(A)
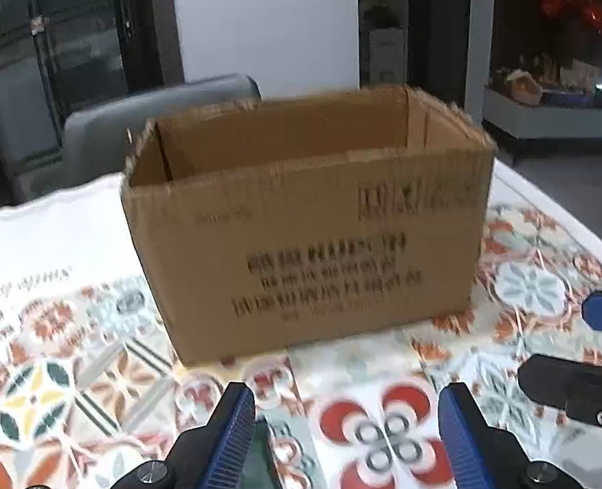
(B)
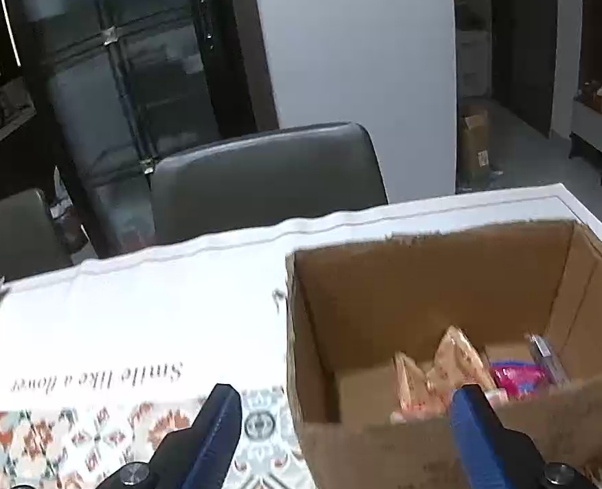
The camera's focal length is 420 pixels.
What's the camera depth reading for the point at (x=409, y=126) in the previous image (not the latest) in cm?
about 37.2 centimetres
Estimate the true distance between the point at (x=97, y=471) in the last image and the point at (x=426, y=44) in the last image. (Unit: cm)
about 133.7 centimetres
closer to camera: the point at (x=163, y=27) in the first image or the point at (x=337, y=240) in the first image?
the point at (x=337, y=240) in the first image
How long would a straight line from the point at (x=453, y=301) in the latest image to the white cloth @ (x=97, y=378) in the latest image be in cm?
about 39.9 centimetres
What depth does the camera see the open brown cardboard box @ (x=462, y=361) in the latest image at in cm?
about 32.9 centimetres
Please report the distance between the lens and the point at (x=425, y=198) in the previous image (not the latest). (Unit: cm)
about 25.2 centimetres
